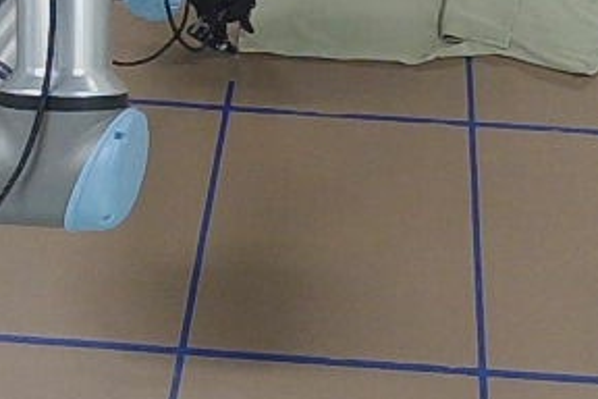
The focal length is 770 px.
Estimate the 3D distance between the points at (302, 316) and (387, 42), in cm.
51.8
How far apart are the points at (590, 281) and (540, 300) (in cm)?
8.2
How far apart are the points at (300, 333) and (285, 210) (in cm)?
19.1
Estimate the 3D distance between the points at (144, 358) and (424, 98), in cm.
59.2
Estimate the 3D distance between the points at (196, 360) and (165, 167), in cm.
31.2
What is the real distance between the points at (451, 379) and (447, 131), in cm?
39.7
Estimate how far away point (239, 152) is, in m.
1.199
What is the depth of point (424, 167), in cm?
118.9
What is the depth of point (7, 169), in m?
0.677
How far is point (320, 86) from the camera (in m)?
1.276
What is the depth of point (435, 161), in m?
1.195
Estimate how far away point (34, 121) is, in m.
0.669
